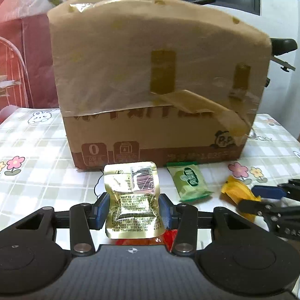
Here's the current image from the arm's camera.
What is the direct line distance between the box at (155, 92) and the gold packet at (133, 198)?
1: 508 mm 2: 120 mm 3: 314 mm 4: 194 mm
Answer: 2
Give me the range from the camera to the box at (155, 92).
1: 279 mm 2: 88 mm 3: 129 mm 4: 190 mm
Answer: 4
If you stretched a string from the point at (12, 89) straight to the point at (258, 98), how long would it be?
1: 639 mm 2: 1022 mm
Answer: 1
Determine whether the gold packet at (133, 198) is positioned at a distance of less than 300 mm from the camera.
1: Yes 2: No
Answer: 1
Can you measure the point at (39, 190) to the point at (273, 183)?
1: 391 mm 2: 207 mm
Answer: 1
How much distance separates the camera from the point at (39, 190)?
1: 439 mm 2: 211 mm
Answer: 2
